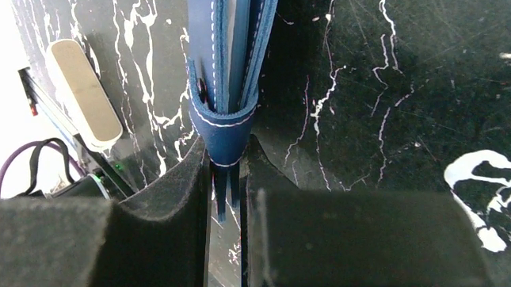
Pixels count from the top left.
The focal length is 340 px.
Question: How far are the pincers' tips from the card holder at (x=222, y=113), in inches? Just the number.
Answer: 2

